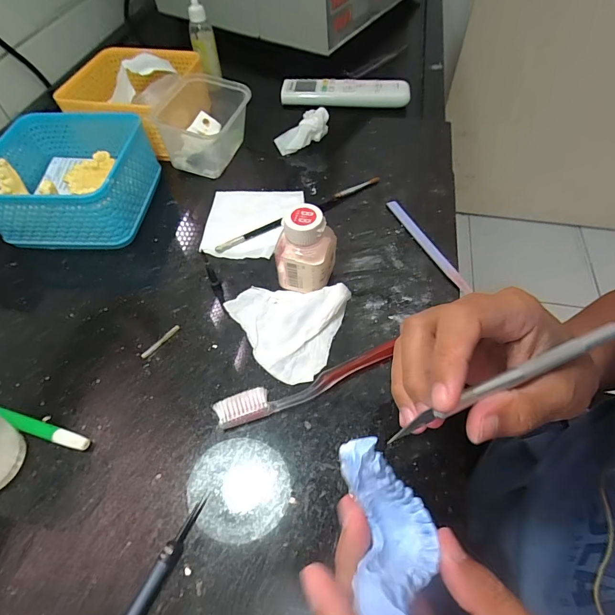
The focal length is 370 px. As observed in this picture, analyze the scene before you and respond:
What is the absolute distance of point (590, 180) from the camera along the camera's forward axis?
1.330 m

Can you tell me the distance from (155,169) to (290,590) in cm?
39.3

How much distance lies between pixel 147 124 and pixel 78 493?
344 millimetres

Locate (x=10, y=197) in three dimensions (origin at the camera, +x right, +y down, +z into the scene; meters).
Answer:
(-0.246, -0.091, 0.309)

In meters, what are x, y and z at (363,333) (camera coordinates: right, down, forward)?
(0.045, 0.020, 0.298)

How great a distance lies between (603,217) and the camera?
4.491ft

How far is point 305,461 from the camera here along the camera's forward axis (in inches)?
9.64

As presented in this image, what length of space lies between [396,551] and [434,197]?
1.061 ft

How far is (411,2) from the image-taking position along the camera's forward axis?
0.716 meters

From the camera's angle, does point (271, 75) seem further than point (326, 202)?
Yes

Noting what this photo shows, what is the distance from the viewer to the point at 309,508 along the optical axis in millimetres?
229

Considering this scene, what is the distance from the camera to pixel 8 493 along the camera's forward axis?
24.0 centimetres

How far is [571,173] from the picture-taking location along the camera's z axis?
4.327ft

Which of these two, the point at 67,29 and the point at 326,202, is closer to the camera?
the point at 326,202

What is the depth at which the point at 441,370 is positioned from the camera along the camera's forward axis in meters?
0.162

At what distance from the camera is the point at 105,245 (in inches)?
13.83

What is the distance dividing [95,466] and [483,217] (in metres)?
1.498

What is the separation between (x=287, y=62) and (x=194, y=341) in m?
0.534

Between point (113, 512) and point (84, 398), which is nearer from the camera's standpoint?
point (113, 512)

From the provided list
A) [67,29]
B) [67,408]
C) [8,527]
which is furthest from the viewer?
[67,29]

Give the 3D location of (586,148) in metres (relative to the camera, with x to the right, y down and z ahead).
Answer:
(0.955, -0.544, 1.277)

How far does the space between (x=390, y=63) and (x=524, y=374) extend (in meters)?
0.587

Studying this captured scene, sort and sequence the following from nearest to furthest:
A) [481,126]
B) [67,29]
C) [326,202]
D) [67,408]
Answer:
[67,408] → [326,202] → [67,29] → [481,126]
